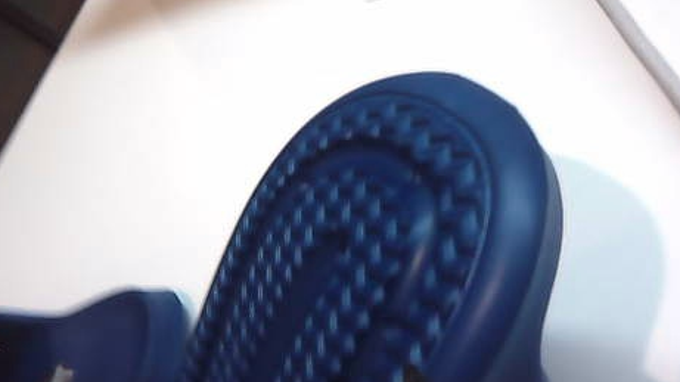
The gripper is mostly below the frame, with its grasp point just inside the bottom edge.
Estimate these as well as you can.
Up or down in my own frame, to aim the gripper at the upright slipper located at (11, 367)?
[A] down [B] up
A
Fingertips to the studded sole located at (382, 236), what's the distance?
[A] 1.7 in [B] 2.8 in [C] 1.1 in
B
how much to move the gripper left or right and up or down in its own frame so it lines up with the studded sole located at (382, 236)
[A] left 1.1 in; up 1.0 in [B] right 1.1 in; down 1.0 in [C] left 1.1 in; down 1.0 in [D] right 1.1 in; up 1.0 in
B
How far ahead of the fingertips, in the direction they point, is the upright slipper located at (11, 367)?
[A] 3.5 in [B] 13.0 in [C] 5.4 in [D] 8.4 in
D
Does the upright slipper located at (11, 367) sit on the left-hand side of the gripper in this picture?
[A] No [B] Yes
B
